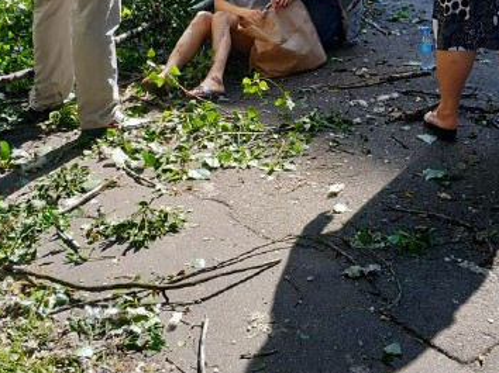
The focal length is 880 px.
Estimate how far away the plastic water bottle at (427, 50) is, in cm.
611.3
